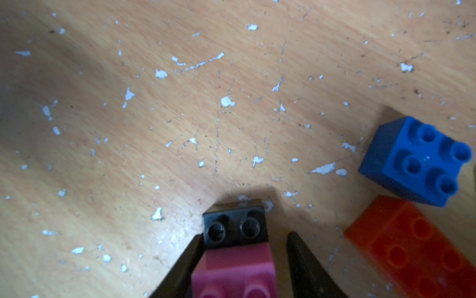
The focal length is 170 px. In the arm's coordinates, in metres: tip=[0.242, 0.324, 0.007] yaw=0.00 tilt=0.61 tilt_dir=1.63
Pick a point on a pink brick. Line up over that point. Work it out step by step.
Pink brick: at (234, 268)
Spot straight below the gripper: (241, 242)
Error right in the picture ~ -0.001 m
Error up in the picture ~ 0.004 m
Picture right, in the arm's axes = (cos(yaw), sin(yaw)) = (cos(0.00), sin(0.00)) = (1.000, 0.000)
Picture up, in the arm's axes = (-sin(yaw), cos(yaw)) = (0.000, 1.000)
Move = error right * picture right + error up * picture up = -0.001 * (1.000, 0.000) + 0.004 * (0.000, 1.000) = (-0.001, 0.004) m
Goal = tip + move = (0.242, 0.324) + (-0.001, 0.004) = (0.241, 0.328) m
Distance to move = sqrt((-0.001)**2 + 0.004**2) = 0.004 m
Lined up before the move (within 0.02 m)? 0.004 < 0.02, so yes
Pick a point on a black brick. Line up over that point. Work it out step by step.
Black brick: at (234, 226)
Spot straight below the gripper: (241, 242)
Error right in the picture ~ -0.002 m
Error up in the picture ~ 0.013 m
Picture right, in the arm's axes = (cos(yaw), sin(yaw)) = (cos(0.00), sin(0.00)) = (1.000, 0.000)
Picture up, in the arm's axes = (-sin(yaw), cos(yaw)) = (0.000, 1.000)
Move = error right * picture right + error up * picture up = -0.002 * (1.000, 0.000) + 0.013 * (0.000, 1.000) = (-0.002, 0.013) m
Goal = tip + move = (0.242, 0.324) + (-0.002, 0.013) = (0.240, 0.337) m
Distance to move = sqrt((-0.002)**2 + 0.013**2) = 0.013 m
Lined up before the move (within 0.02 m)? 0.013 < 0.02, so yes
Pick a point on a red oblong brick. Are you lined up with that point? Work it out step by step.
Red oblong brick: at (417, 245)
Spot straight below the gripper: (241, 242)
Error right in the picture ~ 0.082 m
Error up in the picture ~ 0.007 m
Picture right, in the arm's axes = (cos(yaw), sin(yaw)) = (cos(0.00), sin(0.00)) = (1.000, 0.000)
Picture up, in the arm's axes = (-sin(yaw), cos(yaw)) = (0.000, 1.000)
Move = error right * picture right + error up * picture up = 0.082 * (1.000, 0.000) + 0.007 * (0.000, 1.000) = (0.082, 0.007) m
Goal = tip + move = (0.242, 0.324) + (0.082, 0.007) = (0.324, 0.331) m
Distance to move = sqrt(0.082**2 + 0.007**2) = 0.082 m
Lined up (within 0.02 m)? 0.082 >= 0.02, so no
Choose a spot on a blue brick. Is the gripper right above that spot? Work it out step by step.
Blue brick: at (417, 159)
Spot straight below the gripper: (241, 242)
Error right in the picture ~ 0.083 m
Error up in the picture ~ 0.043 m
Picture right, in the arm's axes = (cos(yaw), sin(yaw)) = (cos(0.00), sin(0.00)) = (1.000, 0.000)
Picture up, in the arm's axes = (-sin(yaw), cos(yaw)) = (0.000, 1.000)
Move = error right * picture right + error up * picture up = 0.083 * (1.000, 0.000) + 0.043 * (0.000, 1.000) = (0.083, 0.043) m
Goal = tip + move = (0.242, 0.324) + (0.083, 0.043) = (0.325, 0.367) m
Distance to move = sqrt(0.083**2 + 0.043**2) = 0.093 m
Lined up (within 0.02 m)? 0.093 >= 0.02, so no
